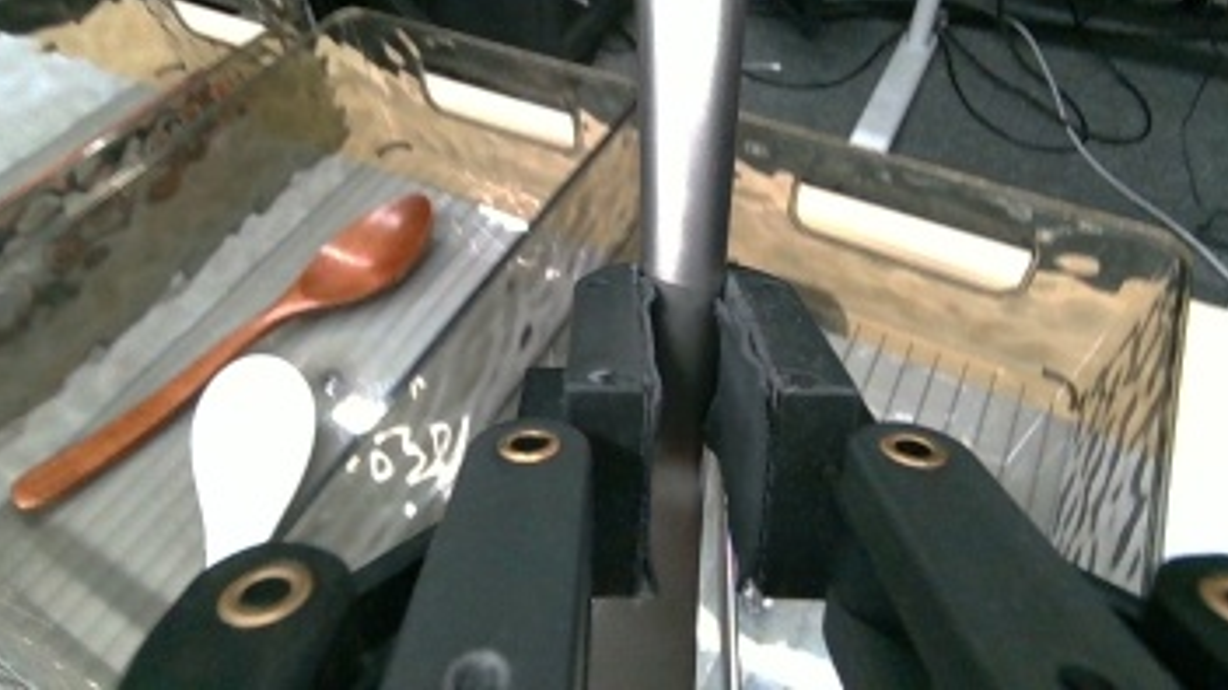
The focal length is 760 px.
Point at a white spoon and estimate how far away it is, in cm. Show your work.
Location: (253, 411)
Edge pixels: (194, 460), (306, 460)
Apparent span = 306 − 194 = 112 px
True span ≈ 3.8 cm
Distance from the camera = focal length × true span / apparent span = 760 × 3.8 / 112 = 25.8 cm
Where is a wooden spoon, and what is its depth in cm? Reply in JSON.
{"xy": [362, 260], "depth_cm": 31.3}
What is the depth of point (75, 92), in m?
0.416
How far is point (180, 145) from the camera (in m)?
0.290
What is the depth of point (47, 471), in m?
0.269
